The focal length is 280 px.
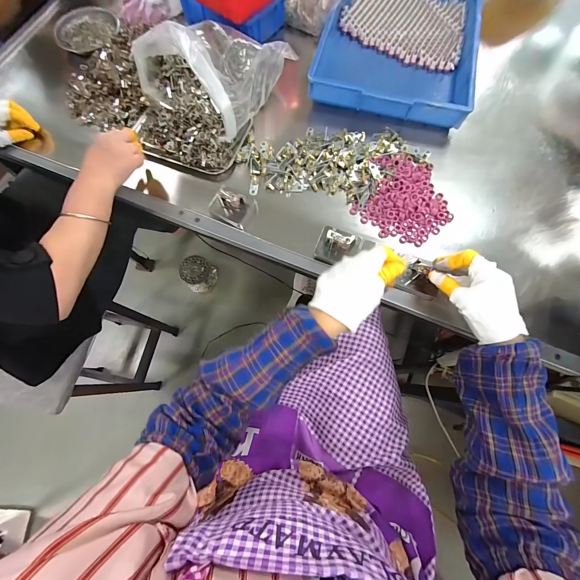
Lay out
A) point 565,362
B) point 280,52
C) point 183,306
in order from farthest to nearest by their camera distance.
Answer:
point 183,306 > point 280,52 > point 565,362

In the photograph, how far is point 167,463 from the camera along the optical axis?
0.26m

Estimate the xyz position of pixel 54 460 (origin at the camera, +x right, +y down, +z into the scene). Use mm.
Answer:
(-987, 717, 1169)

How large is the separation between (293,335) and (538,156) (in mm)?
557

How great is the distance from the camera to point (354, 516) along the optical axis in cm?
34.2

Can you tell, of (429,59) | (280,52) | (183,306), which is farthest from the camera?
(183,306)

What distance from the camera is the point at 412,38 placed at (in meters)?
0.56

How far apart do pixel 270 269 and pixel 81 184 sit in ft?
1.26

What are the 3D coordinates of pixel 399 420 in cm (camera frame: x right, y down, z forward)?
(16.8, 20.1, 43.0)

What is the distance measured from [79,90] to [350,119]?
534 mm

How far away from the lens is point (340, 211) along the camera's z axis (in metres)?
0.47

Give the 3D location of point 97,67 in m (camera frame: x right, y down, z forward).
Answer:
(-0.381, -0.442, 0.552)

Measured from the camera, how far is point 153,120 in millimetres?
519

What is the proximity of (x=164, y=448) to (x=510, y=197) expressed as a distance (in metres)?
0.62

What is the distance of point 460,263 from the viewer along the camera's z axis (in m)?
0.35

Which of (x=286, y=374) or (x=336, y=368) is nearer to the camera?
(x=286, y=374)

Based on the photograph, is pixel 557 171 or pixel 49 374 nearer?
pixel 557 171

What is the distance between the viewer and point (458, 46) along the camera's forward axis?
0.56m

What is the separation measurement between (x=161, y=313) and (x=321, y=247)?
36.86 inches

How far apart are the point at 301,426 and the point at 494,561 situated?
258 mm

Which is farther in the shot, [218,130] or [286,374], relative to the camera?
[218,130]

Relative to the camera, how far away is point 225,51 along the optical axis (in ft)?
1.72

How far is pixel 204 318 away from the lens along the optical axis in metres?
1.24
